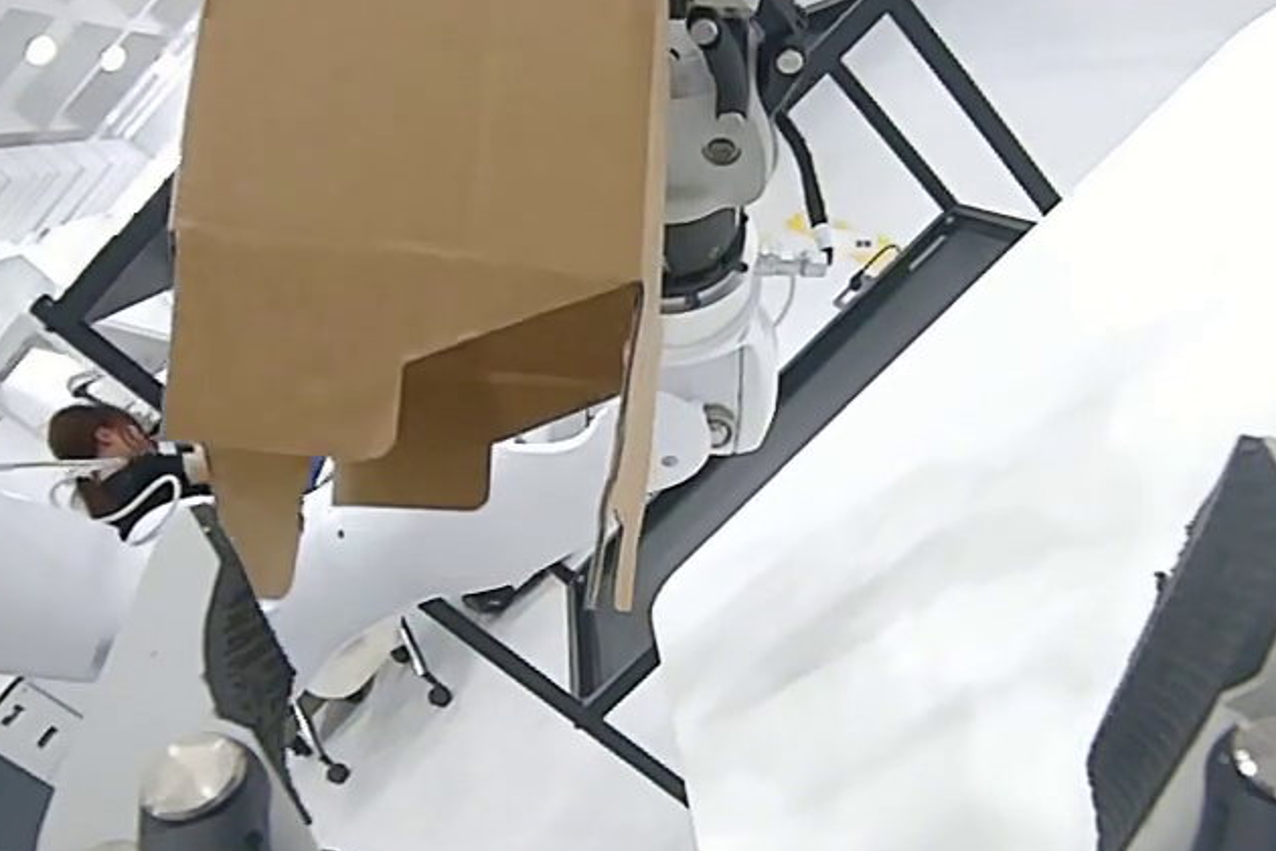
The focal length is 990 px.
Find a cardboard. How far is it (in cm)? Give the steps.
Position in the image: (418, 217)
Edge pixels: (183, 152), (660, 171)
Span in pixels = sqrt((660 - 183)^2 + (171 - 152)^2) = 477 px
Real span ≈ 7.7 cm
Distance from the camera = focal length * real span / span in pixels = 990 * 7.7 / 477 = 16.0 cm
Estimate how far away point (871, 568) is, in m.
0.53
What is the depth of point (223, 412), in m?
0.16
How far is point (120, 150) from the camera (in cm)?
511.0
